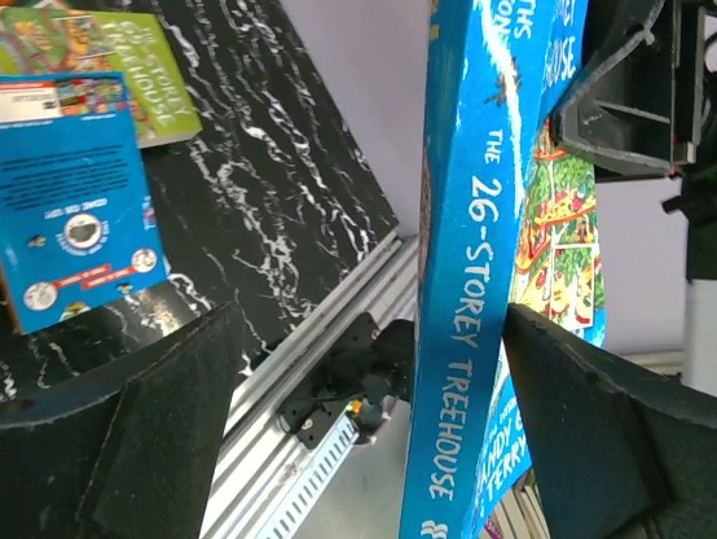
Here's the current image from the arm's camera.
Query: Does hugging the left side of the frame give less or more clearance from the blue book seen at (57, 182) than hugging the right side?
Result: less
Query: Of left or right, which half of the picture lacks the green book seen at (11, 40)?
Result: right
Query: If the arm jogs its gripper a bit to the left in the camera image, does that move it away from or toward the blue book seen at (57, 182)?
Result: toward
